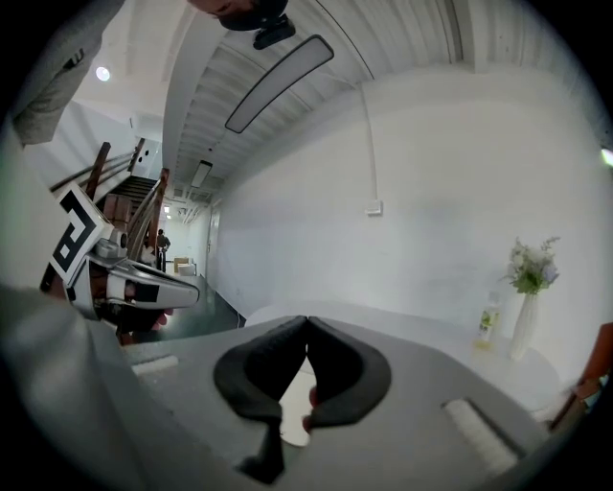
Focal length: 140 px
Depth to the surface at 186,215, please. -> 4625 millimetres
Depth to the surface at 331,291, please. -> 946 millimetres
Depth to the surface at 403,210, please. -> 681 millimetres
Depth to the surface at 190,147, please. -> 1732 millimetres
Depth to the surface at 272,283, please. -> 1388 millimetres
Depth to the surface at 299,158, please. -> 1271 millimetres
